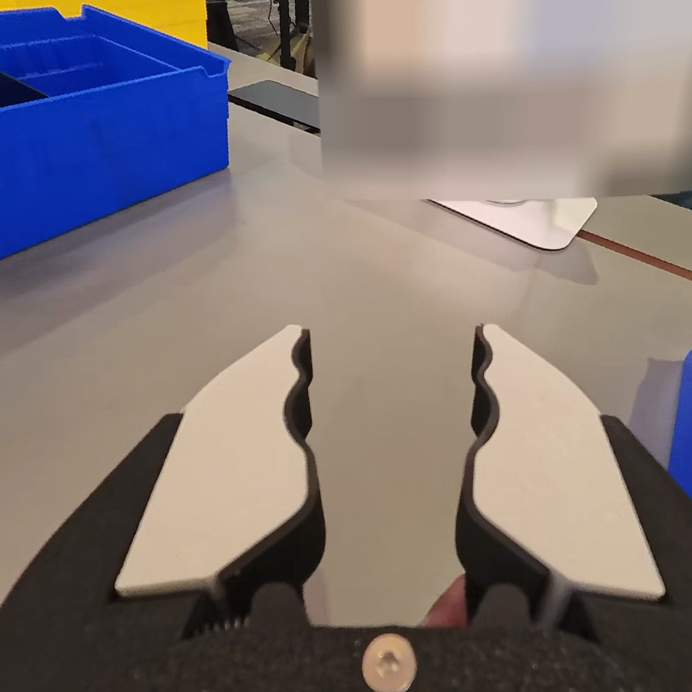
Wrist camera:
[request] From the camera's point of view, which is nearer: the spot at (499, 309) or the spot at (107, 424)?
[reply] spot at (107, 424)
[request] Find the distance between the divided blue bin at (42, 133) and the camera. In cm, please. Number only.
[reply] 34.9
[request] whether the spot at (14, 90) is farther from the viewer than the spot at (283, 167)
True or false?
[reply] False.
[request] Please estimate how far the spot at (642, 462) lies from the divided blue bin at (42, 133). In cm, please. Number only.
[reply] 42.2
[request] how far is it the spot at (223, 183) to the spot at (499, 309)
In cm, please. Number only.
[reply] 31.7
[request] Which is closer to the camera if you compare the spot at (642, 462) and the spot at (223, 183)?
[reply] spot at (642, 462)
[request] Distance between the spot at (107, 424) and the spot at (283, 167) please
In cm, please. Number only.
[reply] 35.5
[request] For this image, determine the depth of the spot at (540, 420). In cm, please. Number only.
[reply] 8.5
